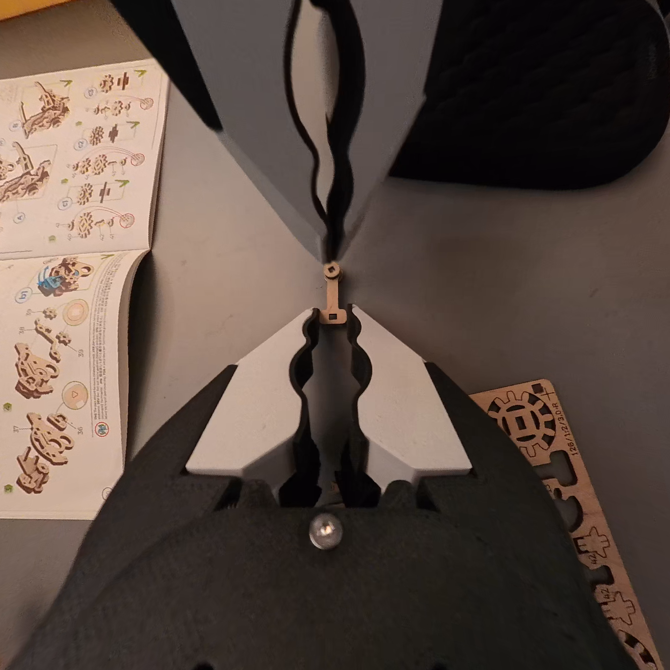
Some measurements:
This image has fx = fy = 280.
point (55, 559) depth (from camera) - 0.143 m
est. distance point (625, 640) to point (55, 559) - 0.262 m
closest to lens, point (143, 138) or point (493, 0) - Point (493, 0)
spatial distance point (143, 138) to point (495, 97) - 0.221 m
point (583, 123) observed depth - 0.143 m
